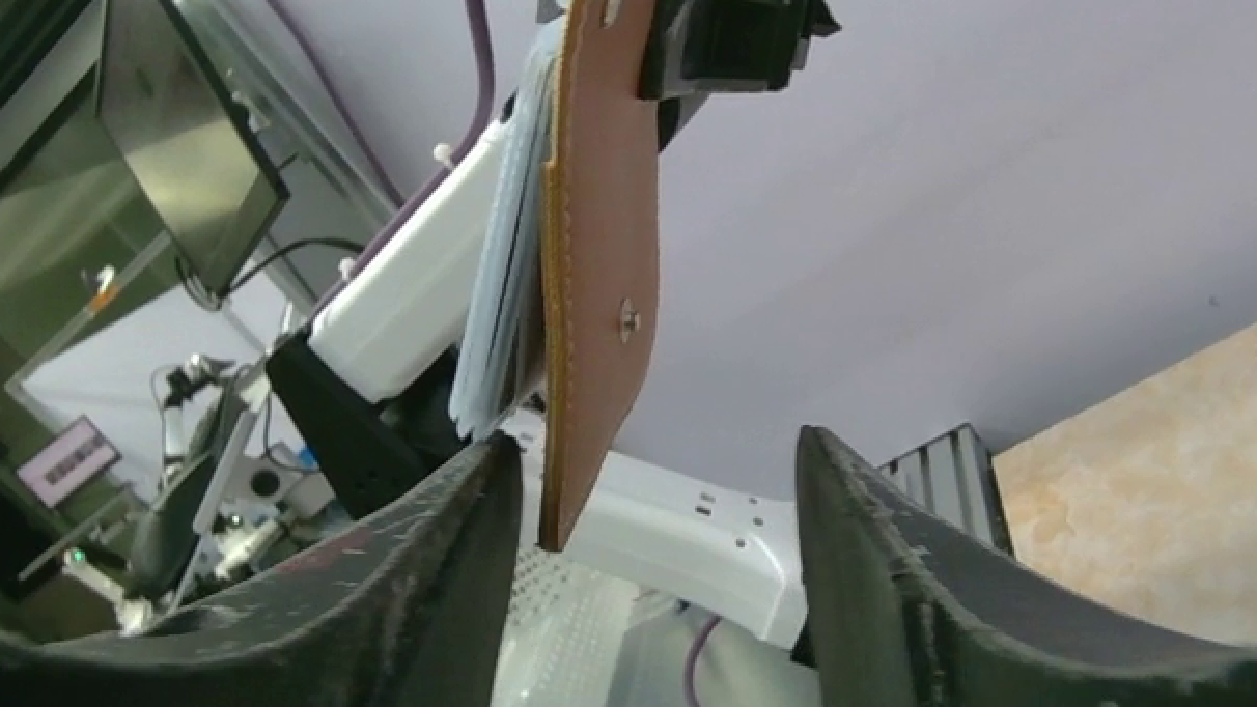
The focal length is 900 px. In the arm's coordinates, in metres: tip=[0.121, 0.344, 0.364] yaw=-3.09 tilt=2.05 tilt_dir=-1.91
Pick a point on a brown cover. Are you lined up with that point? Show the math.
Brown cover: pixel (602, 235)
Going straight down, the gripper lands at: (659, 444)
Error right in the picture ≈ 0.012 m, ignoring height (the point only appears left of the landing spot because of the viewpoint)
Error up in the picture ≈ 0.004 m
Picture right, in the arm's axes = (cos(yaw), sin(yaw)) = (cos(-3.09), sin(-3.09)) = (-0.999, -0.052)
Picture up, in the arm's axes = (-sin(yaw), cos(yaw)) = (0.052, -0.999)
Move = error right · picture right + error up · picture up = 0.012 · (-0.999, -0.052) + 0.004 · (0.052, -0.999) = (-0.012, -0.005) m
Target = tip + move = (0.121, 0.344) + (-0.012, -0.005) = (0.109, 0.339) m
Distance to move = √((-0.012)² + (-0.005)²) = 0.013 m
Lined up (within 0.02 m)? 0.013 < 0.02, so yes
